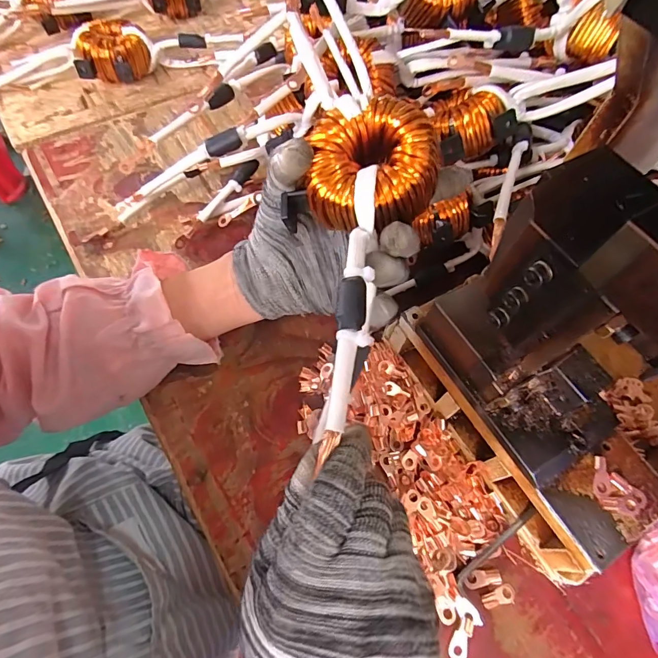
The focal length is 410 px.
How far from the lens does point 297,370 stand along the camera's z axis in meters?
0.359

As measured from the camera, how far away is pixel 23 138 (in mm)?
463

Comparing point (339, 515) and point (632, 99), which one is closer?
point (339, 515)

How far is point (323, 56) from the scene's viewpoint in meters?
0.349

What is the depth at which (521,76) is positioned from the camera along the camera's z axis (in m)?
0.353

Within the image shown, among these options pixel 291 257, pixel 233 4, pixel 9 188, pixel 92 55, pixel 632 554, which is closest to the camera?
pixel 291 257

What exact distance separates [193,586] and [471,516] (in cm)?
24.9

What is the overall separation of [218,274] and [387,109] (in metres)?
0.161

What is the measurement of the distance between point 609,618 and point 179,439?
342mm

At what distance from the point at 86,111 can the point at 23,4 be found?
19.3cm

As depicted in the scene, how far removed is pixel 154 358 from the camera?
12.14 inches

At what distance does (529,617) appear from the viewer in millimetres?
287

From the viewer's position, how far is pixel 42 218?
1281mm

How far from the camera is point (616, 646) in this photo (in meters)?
0.283

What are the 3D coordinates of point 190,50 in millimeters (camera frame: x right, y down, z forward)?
(-174, -349, 506)

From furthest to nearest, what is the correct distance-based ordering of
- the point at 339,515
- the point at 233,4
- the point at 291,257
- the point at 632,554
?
the point at 233,4
the point at 632,554
the point at 291,257
the point at 339,515

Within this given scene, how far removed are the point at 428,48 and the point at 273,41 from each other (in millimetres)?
197

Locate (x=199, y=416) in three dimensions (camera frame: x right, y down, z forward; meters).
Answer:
(-0.106, 0.071, 0.332)

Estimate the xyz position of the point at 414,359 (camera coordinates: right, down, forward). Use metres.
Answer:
(0.076, 0.027, 0.359)

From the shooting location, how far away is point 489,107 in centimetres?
35.3

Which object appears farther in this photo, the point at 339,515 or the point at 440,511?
the point at 440,511

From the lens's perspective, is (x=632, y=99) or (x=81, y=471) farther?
(x=81, y=471)
